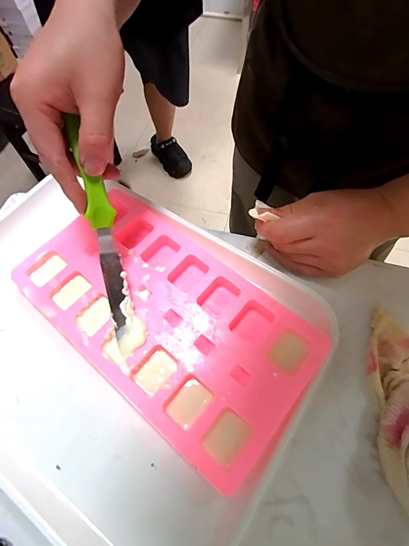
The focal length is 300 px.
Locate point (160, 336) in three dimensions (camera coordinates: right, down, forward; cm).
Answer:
(-4.0, 5.8, 27.1)

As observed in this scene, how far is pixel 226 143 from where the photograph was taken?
65.00 inches

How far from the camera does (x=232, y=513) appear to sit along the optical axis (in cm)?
21.7

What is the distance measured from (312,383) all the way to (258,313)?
0.250 ft

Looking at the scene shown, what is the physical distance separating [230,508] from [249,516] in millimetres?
14

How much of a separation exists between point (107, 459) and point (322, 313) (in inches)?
8.82

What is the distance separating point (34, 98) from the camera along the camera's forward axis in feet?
0.695

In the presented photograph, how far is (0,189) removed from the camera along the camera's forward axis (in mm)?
1589

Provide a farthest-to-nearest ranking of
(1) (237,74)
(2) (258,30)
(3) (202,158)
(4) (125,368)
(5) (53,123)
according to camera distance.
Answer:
(1) (237,74) > (3) (202,158) > (2) (258,30) > (4) (125,368) > (5) (53,123)

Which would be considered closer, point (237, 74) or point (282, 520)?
point (282, 520)

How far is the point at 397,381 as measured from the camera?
25.7cm

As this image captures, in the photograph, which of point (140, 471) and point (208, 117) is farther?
point (208, 117)

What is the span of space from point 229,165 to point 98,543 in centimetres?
155.2

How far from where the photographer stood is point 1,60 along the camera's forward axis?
161.5 centimetres

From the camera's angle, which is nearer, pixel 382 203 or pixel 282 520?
pixel 282 520

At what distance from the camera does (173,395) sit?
25.3cm

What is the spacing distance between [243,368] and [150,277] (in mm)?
125

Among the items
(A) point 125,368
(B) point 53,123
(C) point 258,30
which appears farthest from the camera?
(C) point 258,30

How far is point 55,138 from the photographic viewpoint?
228mm

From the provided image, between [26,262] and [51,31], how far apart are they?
0.203 metres

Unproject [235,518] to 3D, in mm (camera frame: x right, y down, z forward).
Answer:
(22, 175, 214)

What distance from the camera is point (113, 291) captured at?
277mm

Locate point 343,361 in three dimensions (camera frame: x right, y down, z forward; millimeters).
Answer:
(127, 80, 273)
